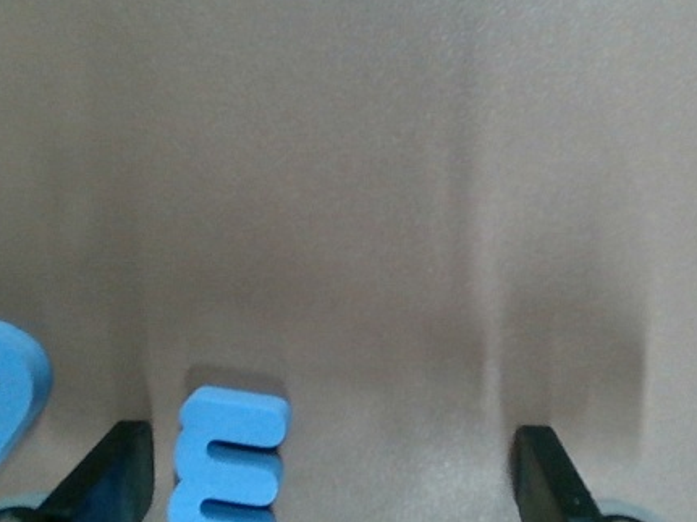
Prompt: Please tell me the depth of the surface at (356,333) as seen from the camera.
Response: 14.6 cm

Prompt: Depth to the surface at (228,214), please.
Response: 14.4 cm

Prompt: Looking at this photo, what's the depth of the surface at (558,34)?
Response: 13.3 cm

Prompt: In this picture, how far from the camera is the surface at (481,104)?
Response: 13.7 cm

